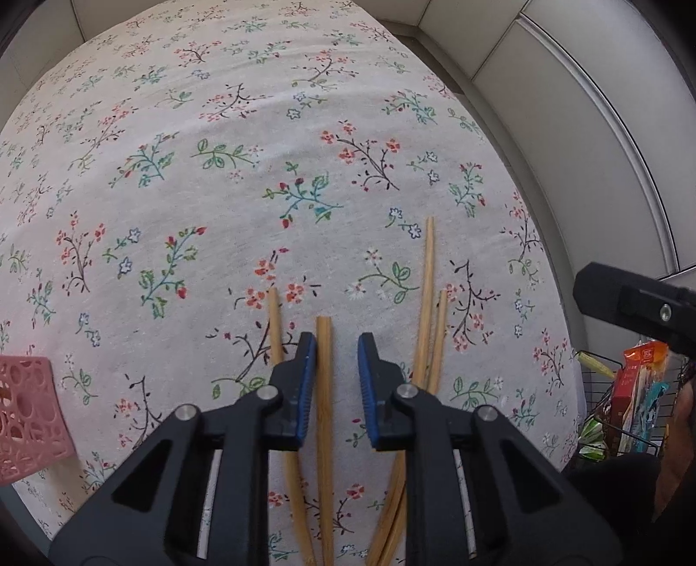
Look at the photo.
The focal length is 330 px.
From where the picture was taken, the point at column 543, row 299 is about 6.4 inches away.
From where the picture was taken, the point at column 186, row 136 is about 5.5 inches away.
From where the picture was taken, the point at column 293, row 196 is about 5.6 inches away.
